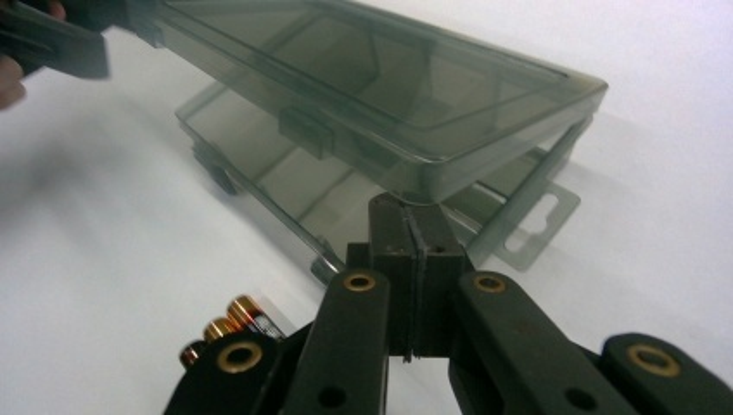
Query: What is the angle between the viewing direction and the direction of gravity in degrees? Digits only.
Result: 35
